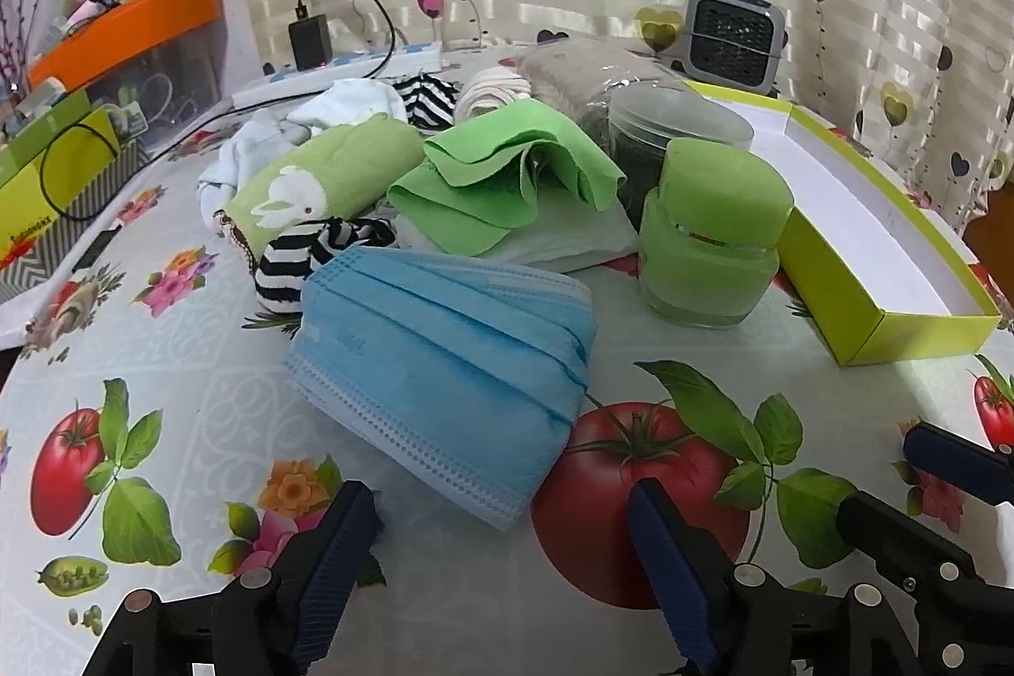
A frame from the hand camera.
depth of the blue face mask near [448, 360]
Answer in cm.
11.2 cm

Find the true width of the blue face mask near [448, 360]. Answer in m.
0.082 m

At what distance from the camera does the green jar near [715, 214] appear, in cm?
12.3 cm

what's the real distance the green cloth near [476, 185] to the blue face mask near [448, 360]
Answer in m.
0.085 m

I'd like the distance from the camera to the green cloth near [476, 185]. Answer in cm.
16.1 cm

